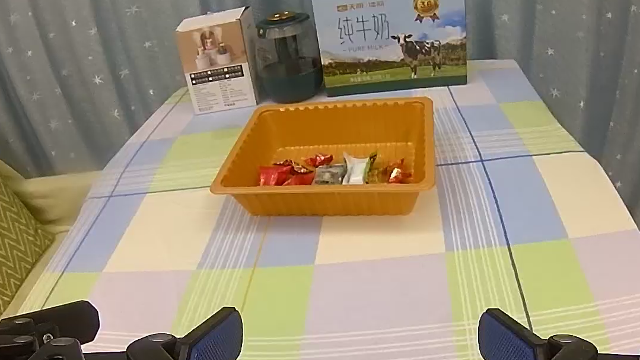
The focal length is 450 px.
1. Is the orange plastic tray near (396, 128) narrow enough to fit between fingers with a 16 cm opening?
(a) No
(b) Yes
a
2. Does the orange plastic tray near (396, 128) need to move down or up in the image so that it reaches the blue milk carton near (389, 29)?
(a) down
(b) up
b
